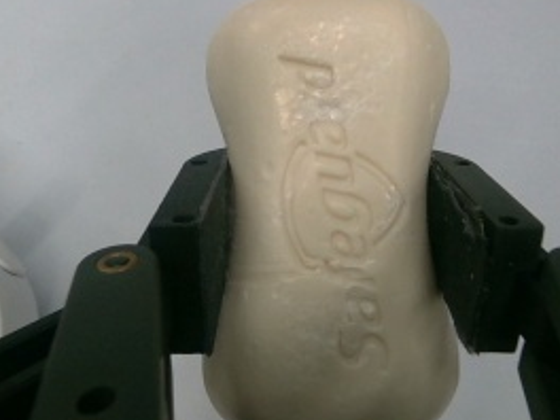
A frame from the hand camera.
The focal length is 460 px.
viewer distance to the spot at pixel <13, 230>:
21.8 cm.
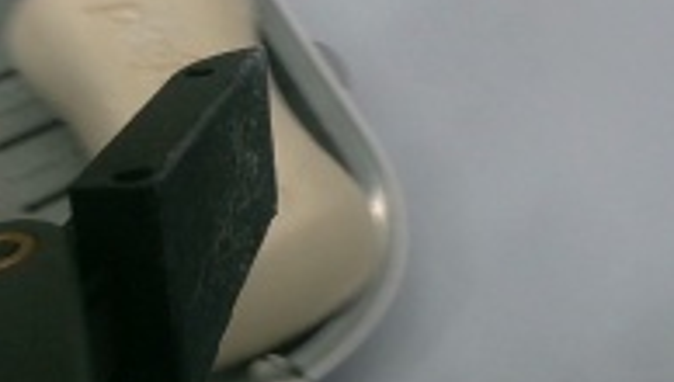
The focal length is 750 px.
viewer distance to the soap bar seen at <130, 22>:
16.1 cm.
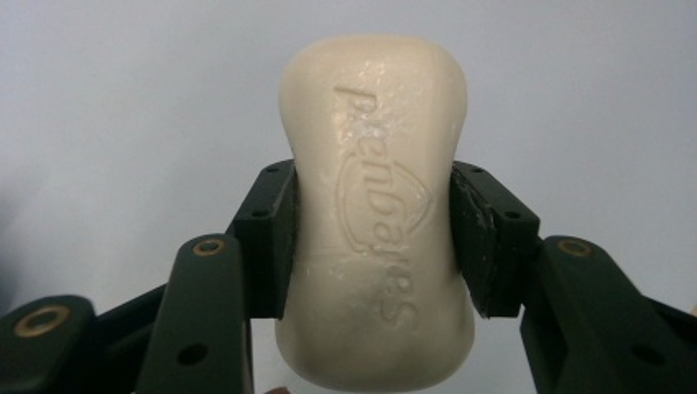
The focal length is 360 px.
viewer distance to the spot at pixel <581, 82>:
19.9 cm.
